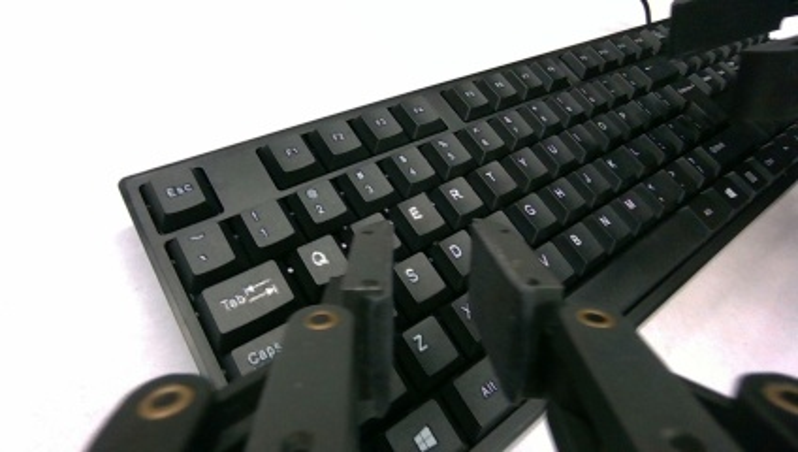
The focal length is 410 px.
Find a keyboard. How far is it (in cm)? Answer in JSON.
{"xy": [580, 145], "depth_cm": 18.3}
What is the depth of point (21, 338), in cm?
11.4
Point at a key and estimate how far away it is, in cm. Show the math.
Position in the image: (181, 202)
Edges: (168, 170), (189, 223)
Size in the image = √((189 - 168)² + (223 - 170)²) = 57 px
True size ≈ 1.8 cm
Depth = focal length × true size / size in the image = 410 × 1.8 / 57 = 12.9 cm
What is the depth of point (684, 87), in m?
0.232
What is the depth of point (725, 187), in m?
0.196
